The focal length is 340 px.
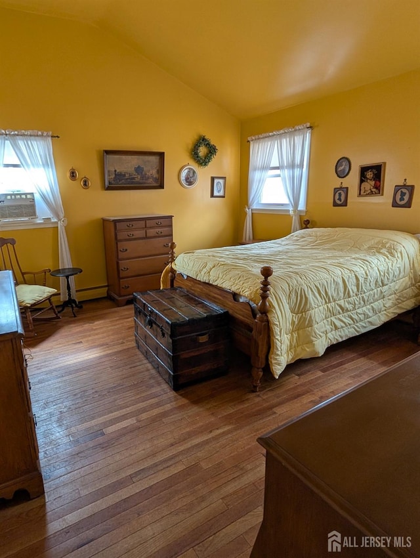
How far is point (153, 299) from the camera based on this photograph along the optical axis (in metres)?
3.01

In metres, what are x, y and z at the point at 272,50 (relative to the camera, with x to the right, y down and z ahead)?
(0.68, -2.50, 3.68)

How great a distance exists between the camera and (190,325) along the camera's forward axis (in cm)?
254

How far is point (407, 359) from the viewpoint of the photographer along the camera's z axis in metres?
1.09

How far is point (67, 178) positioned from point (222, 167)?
2.47m

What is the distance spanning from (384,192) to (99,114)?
3646 mm

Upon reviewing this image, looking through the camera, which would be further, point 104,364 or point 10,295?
point 104,364

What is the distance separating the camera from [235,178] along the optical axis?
5840 millimetres

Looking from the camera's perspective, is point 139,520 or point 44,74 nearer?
point 139,520

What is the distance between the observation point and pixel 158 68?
469 cm

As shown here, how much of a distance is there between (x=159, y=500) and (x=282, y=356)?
49.9 inches

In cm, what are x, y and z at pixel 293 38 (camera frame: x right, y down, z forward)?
(84, -243, 340)

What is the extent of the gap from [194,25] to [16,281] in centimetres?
350

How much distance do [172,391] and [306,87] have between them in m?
3.93

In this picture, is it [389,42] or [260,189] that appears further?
[260,189]

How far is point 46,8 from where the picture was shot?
12.2ft

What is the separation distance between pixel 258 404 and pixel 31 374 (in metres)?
1.89

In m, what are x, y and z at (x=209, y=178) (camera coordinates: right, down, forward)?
(-0.02, -1.64, 5.51)

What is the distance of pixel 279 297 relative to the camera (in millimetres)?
2475

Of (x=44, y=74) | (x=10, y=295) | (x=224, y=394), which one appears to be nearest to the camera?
(x=10, y=295)

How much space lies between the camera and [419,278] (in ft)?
11.5

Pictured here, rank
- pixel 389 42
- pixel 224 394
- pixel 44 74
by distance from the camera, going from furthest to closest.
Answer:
pixel 44 74
pixel 389 42
pixel 224 394

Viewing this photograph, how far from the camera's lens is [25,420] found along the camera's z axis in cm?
162
